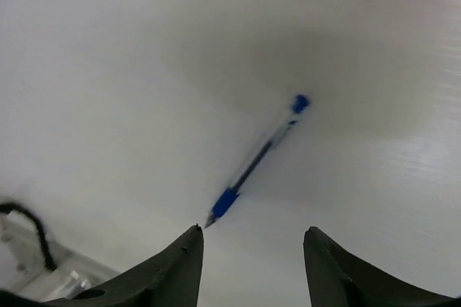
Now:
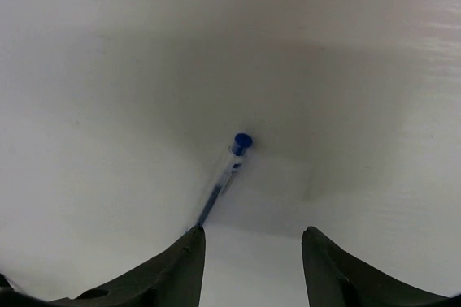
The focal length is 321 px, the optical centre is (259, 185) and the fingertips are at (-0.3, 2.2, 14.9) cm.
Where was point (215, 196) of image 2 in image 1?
[264, 152]
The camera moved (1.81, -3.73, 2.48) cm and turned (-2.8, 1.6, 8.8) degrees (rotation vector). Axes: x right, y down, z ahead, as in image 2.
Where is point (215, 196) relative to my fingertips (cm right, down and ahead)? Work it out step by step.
Same point in image 1: (264, 152)
Lens distortion: small
Corrected for the turn = (264, 152) rotated by (2.8, -1.6, -8.8) degrees = (249, 136)
Shift in y = 136 - 196 = -60 px
Pixels from centre = 136 - 185 = -49 px
Depth = (focal length * move down - pixels from centre * move ahead) / shift = (321 * (-3.73) - (-49) * 2.48) / (-60) = (-1197.33 - (-121.52)) / (-60) = -1075.81 / (-60) = 17.9 cm
Right of the camera = (x - centre x) * depth / focal length = (215 - 259) * 17.9 / 321 = -2.5 cm
Down from the camera = (y - centre y) * depth / focal length = (196 - 185) * 17.9 / 321 = 0.6 cm
Offset = (right, down, depth) - fingertips = (-2.5, 0.6, 17.9) - (-0.3, 2.2, 14.9) = (-2.2, -1.6, 3.0) cm
Between the fingers? no
